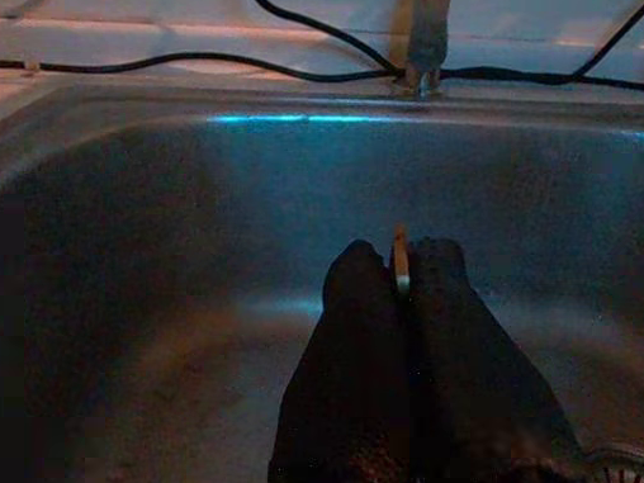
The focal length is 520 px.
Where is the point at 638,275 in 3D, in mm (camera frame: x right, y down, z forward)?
(246, 27, 379)

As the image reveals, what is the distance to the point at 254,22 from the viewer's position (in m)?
0.405

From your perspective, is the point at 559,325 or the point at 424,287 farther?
the point at 559,325

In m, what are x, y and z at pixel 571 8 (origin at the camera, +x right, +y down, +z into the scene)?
(0.209, -0.196, 0.410)

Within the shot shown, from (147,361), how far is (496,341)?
32.3cm

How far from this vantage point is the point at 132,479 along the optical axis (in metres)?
0.296

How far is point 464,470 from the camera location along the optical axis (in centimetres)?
5.6

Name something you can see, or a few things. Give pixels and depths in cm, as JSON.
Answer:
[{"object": "thin pale utensil handle", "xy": [399, 263], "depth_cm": 8.6}]

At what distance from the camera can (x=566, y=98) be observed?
404 millimetres

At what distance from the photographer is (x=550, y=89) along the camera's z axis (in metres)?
0.419

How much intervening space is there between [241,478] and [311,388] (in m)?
0.275

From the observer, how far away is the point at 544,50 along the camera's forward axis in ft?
1.390

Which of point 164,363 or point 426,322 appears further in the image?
point 164,363

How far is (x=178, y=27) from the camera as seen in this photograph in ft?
1.339

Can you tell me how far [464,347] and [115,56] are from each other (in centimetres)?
42.2

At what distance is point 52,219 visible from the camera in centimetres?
27.4

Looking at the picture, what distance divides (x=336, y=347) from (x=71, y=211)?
26.2 cm

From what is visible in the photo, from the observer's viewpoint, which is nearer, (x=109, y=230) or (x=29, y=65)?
(x=109, y=230)
